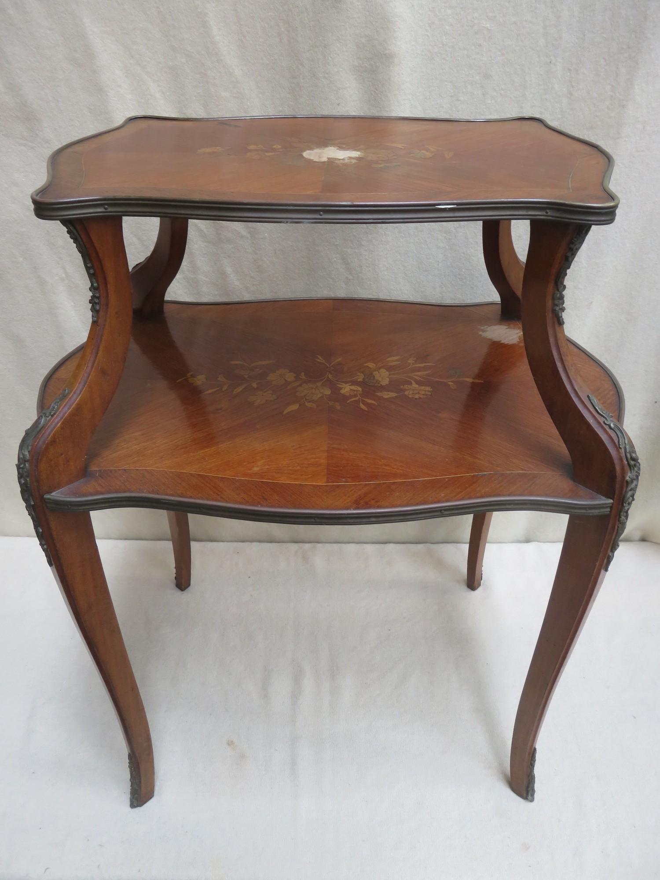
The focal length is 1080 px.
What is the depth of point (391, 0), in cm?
159.5
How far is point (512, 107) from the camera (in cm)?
168.5
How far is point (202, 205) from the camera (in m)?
1.156
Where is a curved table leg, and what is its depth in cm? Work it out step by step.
Location: (66, 463)
Opposite edges: (79, 221), (132, 802)
Apparent size = √((132 - 79)² + (802 - 221)²) = 583 px
Actual size ≈ 68.0 cm
Distance = focal length · actual size / apparent size = 1080 · 68.0 / 583 = 126.0 cm
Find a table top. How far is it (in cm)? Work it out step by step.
Location: (331, 169)
Opposite edges: (50, 169), (609, 173)
Apparent size = √((609 - 50)² + (173 - 169)²) = 559 px
Actual size ≈ 64.8 cm
Distance = focal length · actual size / apparent size = 1080 · 64.8 / 559 = 125.2 cm
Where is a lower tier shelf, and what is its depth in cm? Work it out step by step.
Location: (330, 413)
Opposite edges: (39, 405), (616, 413)
Apparent size = √((616 - 39)² + (413 - 405)²) = 577 px
Actual size ≈ 72.7 cm
Distance = focal length · actual size / apparent size = 1080 · 72.7 / 577 = 136.1 cm
